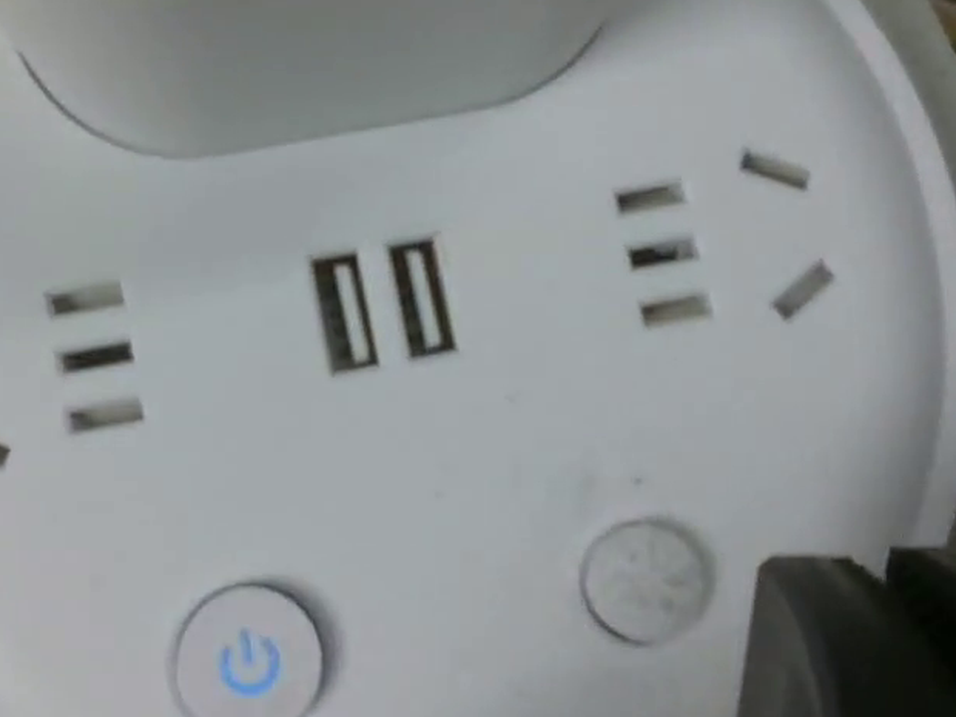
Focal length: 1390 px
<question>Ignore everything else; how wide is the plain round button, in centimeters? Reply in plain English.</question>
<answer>Roughly 1.4 centimetres.</answer>
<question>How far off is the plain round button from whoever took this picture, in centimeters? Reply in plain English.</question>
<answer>Around 14.5 centimetres.</answer>
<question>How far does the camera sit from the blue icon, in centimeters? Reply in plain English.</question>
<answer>Depth: 14.1 centimetres.</answer>
